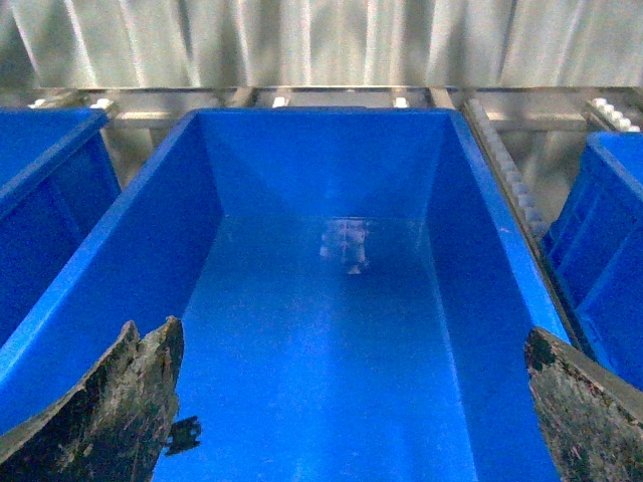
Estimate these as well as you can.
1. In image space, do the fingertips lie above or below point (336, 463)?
above
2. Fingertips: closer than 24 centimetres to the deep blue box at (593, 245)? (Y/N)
N
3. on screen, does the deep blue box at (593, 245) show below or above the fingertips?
above
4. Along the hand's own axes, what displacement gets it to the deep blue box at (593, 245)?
right by 27.9 centimetres / down by 14.1 centimetres / forward by 29.0 centimetres
